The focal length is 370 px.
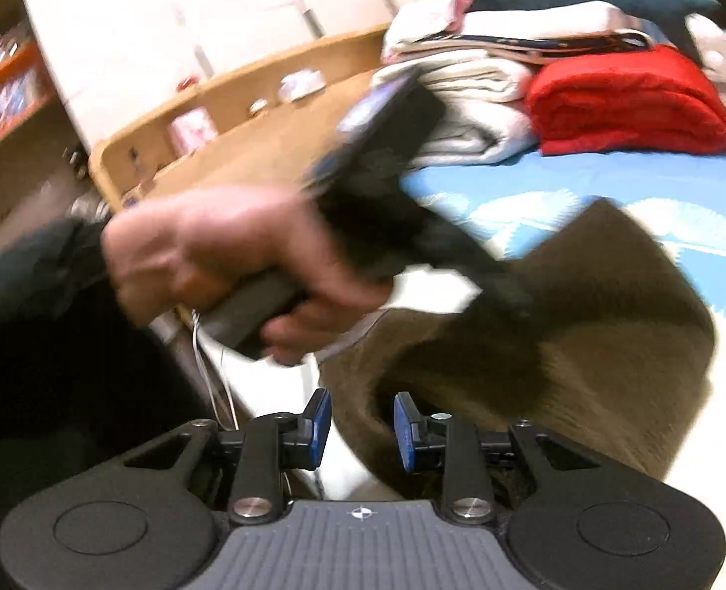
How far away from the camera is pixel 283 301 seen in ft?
0.62

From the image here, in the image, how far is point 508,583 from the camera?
0.04 m

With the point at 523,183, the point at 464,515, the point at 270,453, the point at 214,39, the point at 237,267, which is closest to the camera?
the point at 464,515

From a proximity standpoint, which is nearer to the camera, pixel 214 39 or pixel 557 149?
pixel 557 149

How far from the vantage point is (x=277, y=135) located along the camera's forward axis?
4.083ft

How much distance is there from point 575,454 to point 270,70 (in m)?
1.45

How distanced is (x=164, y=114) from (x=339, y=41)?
2.432 feet

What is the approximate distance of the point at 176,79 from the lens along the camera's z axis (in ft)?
4.06

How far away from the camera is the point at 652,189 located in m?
0.57

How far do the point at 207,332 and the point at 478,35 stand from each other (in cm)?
120.9

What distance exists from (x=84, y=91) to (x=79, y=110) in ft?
0.29

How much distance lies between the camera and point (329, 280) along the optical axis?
17.7cm

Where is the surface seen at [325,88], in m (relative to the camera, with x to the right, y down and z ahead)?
(-0.149, -0.817, 1.302)

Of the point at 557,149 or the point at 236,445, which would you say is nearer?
the point at 236,445

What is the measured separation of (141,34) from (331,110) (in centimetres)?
95.0

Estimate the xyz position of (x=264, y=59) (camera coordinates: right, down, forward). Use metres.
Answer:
(-0.357, -0.860, 1.123)

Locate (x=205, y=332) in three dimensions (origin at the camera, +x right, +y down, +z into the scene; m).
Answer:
(-0.087, 0.020, 0.192)

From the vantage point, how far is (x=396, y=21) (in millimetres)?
1169

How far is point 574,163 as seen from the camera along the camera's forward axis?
2.700 feet

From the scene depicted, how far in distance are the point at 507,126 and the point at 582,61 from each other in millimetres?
314

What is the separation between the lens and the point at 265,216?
17.1 centimetres

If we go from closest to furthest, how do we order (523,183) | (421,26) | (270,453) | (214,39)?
(270,453) → (523,183) → (421,26) → (214,39)

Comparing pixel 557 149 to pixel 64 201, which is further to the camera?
pixel 64 201
